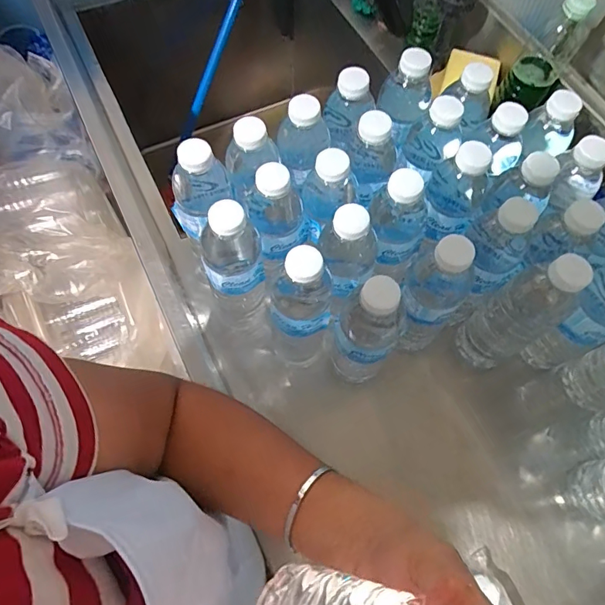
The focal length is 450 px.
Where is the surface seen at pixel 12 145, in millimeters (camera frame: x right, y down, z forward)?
(-671, -364, 1031)

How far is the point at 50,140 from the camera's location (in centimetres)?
105.9

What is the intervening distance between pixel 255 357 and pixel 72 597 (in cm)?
37.7

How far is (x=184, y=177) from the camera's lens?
428mm

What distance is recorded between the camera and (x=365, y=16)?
82.6 centimetres

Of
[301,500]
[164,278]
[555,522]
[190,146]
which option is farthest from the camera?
[164,278]

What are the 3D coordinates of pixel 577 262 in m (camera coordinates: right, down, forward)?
(0.225, -0.033, 0.366)

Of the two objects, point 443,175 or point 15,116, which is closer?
point 443,175

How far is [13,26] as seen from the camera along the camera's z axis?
103.9 centimetres

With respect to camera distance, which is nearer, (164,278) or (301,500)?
(301,500)

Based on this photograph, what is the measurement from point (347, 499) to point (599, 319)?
302 millimetres

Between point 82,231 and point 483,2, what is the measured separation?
855mm

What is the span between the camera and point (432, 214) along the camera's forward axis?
0.462m

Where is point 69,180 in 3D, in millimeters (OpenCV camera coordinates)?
(-557, -292, 1066)

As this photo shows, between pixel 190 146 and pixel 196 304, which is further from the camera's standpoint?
pixel 196 304

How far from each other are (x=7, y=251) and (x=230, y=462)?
971mm

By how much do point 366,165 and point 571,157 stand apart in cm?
19.9

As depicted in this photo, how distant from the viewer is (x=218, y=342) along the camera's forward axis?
0.567 meters

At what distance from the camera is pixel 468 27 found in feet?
2.252

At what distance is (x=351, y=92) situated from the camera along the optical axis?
0.456m

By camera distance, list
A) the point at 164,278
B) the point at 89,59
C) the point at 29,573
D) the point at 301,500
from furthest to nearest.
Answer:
1. the point at 89,59
2. the point at 164,278
3. the point at 301,500
4. the point at 29,573

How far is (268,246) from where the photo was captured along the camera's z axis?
18.11 inches

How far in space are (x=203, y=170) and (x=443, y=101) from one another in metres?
0.243
